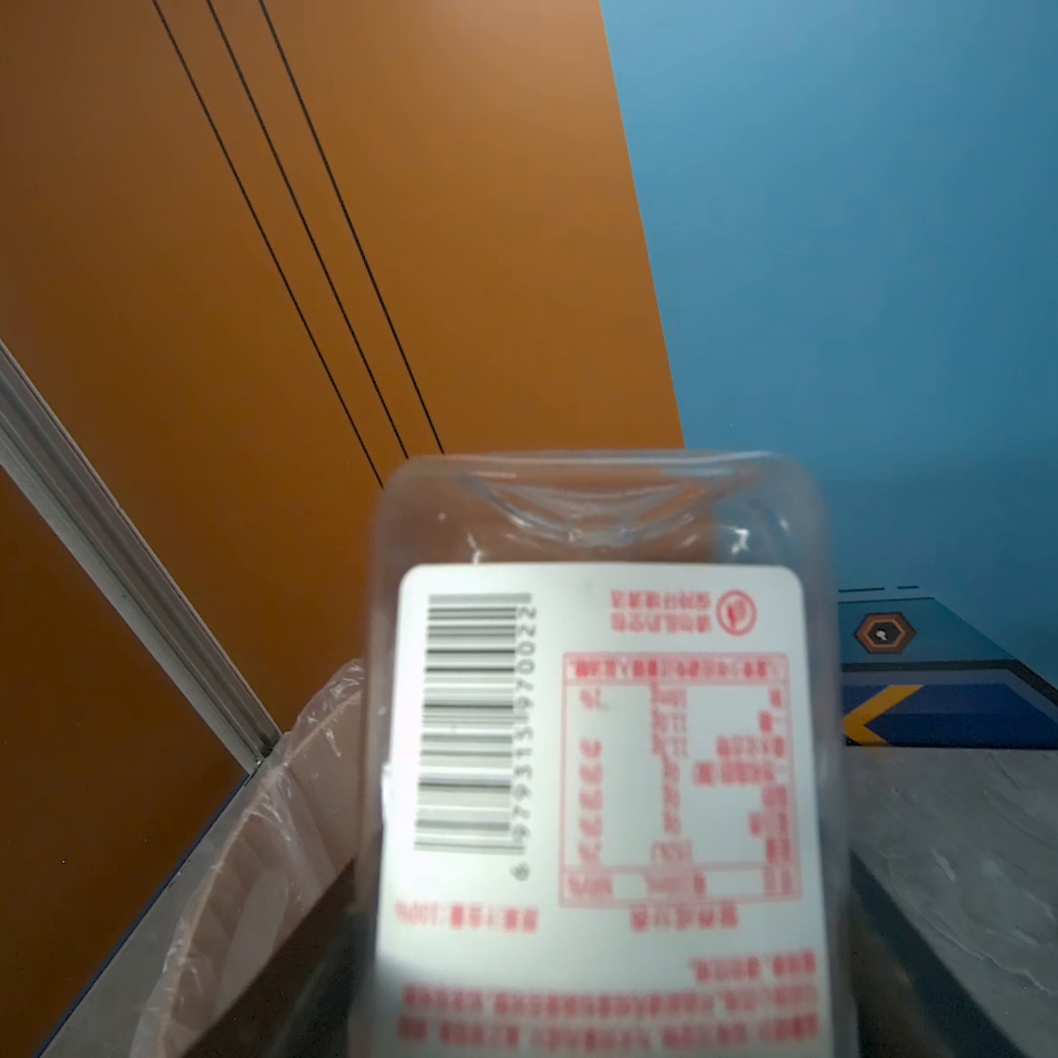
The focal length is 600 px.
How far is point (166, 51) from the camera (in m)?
0.385
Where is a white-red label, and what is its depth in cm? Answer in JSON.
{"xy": [604, 901], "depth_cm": 6.1}
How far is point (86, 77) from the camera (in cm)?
40.3
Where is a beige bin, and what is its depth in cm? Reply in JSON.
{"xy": [293, 839], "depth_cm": 28.2}
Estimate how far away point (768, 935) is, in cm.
6.1
